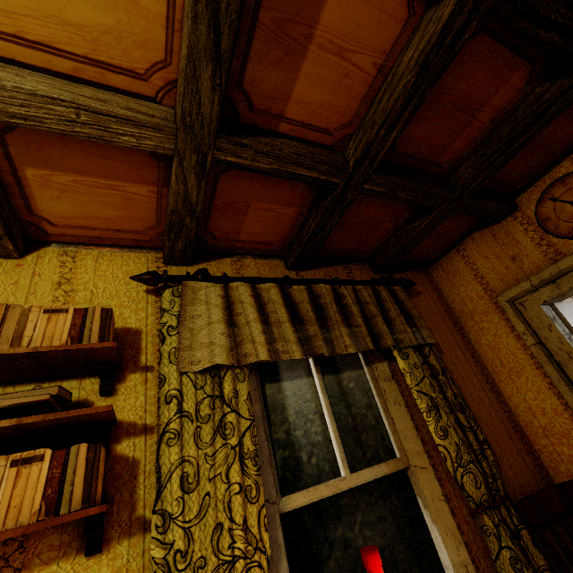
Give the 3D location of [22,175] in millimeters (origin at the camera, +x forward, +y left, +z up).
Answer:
(1258, 1158, 485)

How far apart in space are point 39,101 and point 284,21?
88 cm

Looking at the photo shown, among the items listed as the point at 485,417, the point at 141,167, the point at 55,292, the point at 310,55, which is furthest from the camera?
the point at 485,417

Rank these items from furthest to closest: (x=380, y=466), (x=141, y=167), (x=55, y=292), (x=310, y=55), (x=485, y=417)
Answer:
1. (x=485, y=417)
2. (x=380, y=466)
3. (x=55, y=292)
4. (x=141, y=167)
5. (x=310, y=55)

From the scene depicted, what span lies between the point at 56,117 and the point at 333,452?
6.40 feet

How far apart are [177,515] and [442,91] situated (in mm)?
2134

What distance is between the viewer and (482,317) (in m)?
2.44

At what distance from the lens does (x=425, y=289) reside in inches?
106

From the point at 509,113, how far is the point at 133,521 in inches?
104

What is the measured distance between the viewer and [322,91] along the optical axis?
49.4 inches

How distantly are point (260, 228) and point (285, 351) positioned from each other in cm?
83

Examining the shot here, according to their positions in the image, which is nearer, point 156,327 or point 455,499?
point 156,327

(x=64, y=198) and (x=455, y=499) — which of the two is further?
(x=455, y=499)

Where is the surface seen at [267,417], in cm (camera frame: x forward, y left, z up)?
(157, 11, -72)

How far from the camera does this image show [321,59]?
3.77 feet

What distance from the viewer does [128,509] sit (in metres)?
1.12

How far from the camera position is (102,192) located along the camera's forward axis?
141 centimetres

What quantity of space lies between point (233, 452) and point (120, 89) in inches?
59.0

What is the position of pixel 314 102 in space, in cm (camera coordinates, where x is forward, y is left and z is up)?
(129, -13, 83)

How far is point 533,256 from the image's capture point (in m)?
2.12

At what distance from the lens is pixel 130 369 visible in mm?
1390

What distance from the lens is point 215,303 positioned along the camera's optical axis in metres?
1.51

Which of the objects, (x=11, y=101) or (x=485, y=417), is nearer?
(x=11, y=101)
